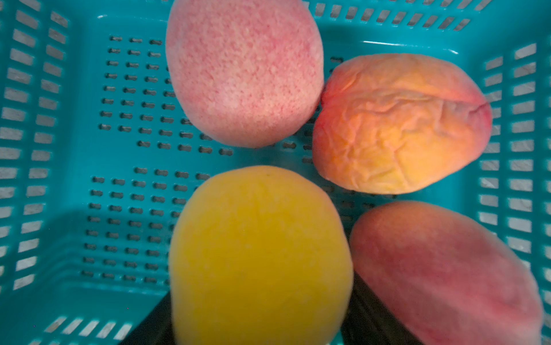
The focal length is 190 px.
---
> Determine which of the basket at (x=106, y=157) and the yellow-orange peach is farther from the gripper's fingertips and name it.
The basket.
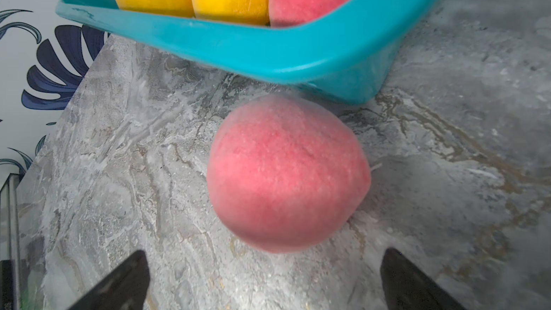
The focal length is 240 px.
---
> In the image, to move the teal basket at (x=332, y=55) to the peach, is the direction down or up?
Down.
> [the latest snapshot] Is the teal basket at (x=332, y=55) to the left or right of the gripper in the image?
Right.
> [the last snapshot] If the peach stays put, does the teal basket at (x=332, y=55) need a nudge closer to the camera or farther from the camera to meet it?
Farther.
